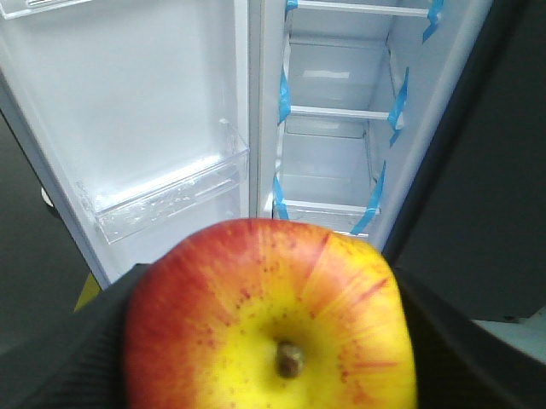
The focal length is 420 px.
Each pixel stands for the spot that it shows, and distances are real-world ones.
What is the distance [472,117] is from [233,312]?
2.604ft

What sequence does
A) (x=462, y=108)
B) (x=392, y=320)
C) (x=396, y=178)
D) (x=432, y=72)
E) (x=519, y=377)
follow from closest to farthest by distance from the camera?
1. (x=519, y=377)
2. (x=392, y=320)
3. (x=462, y=108)
4. (x=432, y=72)
5. (x=396, y=178)

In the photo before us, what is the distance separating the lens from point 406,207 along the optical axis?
1.049 m

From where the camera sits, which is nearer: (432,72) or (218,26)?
(218,26)

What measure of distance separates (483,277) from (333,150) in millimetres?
591

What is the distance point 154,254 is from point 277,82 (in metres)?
0.460

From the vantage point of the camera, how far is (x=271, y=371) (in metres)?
0.088

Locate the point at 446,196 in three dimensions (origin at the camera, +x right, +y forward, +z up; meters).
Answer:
(0.382, 0.925, -0.011)

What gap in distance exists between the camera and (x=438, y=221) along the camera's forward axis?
0.990m

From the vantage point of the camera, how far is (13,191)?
5.416ft

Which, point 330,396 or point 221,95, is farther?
point 221,95

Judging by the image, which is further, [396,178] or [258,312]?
[396,178]

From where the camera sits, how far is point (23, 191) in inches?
65.03

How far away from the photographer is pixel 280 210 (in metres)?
1.175

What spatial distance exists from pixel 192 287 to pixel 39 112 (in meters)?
0.534

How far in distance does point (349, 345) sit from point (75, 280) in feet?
4.908

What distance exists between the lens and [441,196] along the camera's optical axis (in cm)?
92.8

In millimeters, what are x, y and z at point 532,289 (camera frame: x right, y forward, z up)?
(728, 1185, -275)

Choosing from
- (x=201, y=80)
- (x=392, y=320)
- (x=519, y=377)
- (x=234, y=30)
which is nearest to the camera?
(x=519, y=377)

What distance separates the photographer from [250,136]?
799 mm

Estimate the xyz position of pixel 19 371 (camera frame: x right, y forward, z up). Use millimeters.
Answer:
(-42, 71, -30)

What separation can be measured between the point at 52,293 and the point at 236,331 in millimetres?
1492

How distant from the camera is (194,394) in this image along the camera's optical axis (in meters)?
0.083
